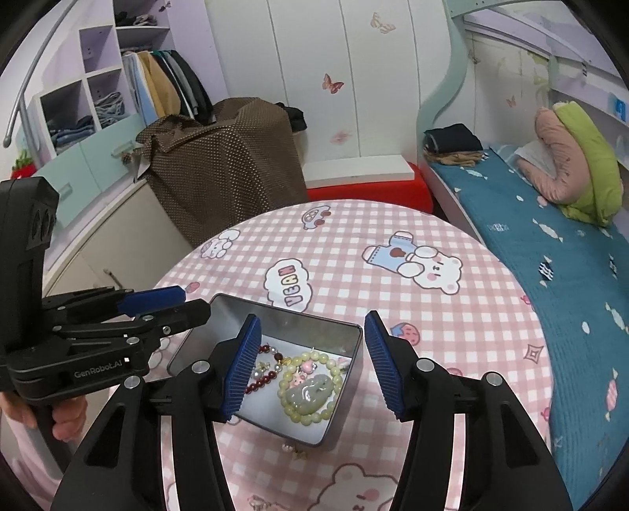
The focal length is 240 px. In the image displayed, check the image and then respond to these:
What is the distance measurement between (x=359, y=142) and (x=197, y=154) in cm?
102.4

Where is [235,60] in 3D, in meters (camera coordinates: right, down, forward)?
(-0.444, -1.201, 1.031)

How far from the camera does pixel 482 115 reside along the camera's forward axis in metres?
1.063

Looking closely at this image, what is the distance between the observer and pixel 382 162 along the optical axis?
1.322 meters

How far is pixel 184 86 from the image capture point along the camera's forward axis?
92.7cm

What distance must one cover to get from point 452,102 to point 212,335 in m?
1.657

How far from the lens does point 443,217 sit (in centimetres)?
117.4

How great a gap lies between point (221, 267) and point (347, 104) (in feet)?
4.328

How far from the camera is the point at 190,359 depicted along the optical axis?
0.193m

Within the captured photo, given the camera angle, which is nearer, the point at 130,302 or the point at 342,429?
the point at 130,302

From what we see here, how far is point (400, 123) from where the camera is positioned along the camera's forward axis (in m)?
1.250

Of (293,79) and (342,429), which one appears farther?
(293,79)

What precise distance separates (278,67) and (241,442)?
1.587 m

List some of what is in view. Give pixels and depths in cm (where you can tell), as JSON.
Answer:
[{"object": "tin", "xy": [342, 397], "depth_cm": 13.8}, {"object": "pale green bracelet", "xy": [311, 387]}]

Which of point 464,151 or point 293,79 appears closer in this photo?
point 464,151

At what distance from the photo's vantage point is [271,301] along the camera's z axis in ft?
0.970

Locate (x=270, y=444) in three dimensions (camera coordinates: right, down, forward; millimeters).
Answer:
(-35, 163, 170)

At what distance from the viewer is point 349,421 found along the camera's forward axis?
0.176m
